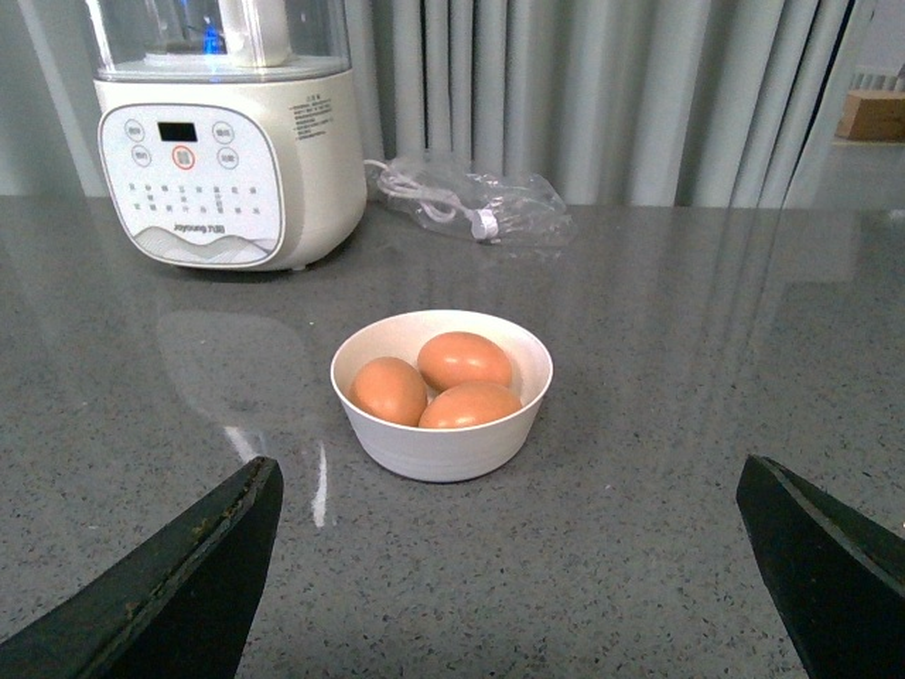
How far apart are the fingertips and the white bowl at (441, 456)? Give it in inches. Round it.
roughly 7in
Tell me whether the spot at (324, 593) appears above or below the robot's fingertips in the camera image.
below
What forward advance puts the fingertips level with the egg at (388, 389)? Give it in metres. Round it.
roughly 0.17m
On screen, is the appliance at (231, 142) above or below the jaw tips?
above
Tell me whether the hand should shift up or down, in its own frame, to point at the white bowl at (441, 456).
down
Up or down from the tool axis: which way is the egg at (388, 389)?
down
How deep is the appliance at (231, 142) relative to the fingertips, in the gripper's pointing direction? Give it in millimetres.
roughly 376mm
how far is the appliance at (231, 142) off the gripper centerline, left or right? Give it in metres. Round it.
left by 0.18m
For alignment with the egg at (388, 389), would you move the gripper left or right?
left
